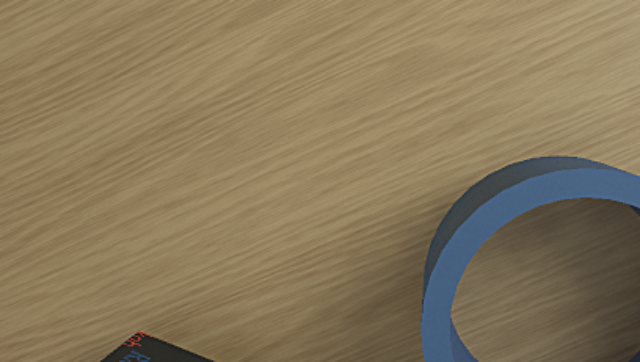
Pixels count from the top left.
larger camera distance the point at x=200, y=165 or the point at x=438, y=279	The point at x=200, y=165
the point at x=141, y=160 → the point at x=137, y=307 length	2.1 inches
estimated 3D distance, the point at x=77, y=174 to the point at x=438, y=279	5.4 inches
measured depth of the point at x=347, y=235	10.1 inches
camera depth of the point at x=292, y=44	9.9 inches
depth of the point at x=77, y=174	10.5 inches
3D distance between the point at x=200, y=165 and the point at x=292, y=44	2.1 inches
